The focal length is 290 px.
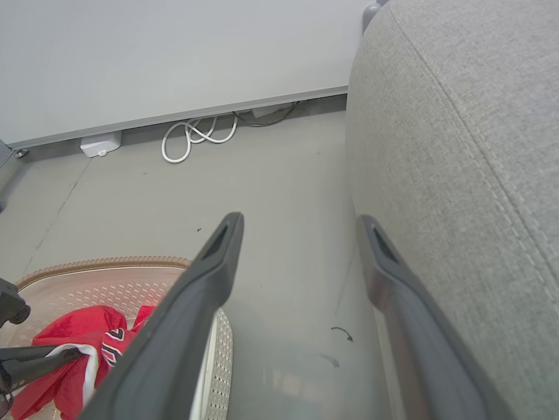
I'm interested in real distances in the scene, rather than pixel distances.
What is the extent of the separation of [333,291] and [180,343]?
0.409m

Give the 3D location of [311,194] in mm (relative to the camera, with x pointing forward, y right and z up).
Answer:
(575, 65, 31)

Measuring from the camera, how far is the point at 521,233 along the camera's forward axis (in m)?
0.109

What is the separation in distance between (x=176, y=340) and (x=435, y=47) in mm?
242

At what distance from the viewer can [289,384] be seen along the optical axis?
38.1cm

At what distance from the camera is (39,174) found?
2.541 feet

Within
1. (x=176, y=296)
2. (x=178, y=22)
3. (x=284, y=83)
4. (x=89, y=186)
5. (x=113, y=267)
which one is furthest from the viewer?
(x=89, y=186)

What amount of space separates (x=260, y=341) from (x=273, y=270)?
0.114m

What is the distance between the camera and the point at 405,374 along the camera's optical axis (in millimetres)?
62

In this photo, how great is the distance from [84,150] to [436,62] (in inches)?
33.67

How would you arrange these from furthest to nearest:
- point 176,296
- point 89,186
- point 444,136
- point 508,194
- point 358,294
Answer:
1. point 89,186
2. point 358,294
3. point 444,136
4. point 508,194
5. point 176,296

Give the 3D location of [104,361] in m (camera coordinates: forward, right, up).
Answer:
(0.304, -0.183, -0.158)

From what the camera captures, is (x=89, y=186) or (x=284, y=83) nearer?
(x=284, y=83)

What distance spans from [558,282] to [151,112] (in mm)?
774

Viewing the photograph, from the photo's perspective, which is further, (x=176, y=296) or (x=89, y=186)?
(x=89, y=186)

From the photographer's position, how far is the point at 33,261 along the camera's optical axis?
594 millimetres

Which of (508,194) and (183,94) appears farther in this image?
(183,94)

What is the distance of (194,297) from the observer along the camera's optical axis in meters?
0.073

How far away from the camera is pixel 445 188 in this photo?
14.8 cm

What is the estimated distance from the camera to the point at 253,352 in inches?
16.32

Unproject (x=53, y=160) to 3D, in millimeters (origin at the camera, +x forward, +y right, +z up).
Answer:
(804, -618, 135)

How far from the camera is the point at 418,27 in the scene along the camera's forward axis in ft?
0.735

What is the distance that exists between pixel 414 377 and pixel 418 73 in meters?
0.210
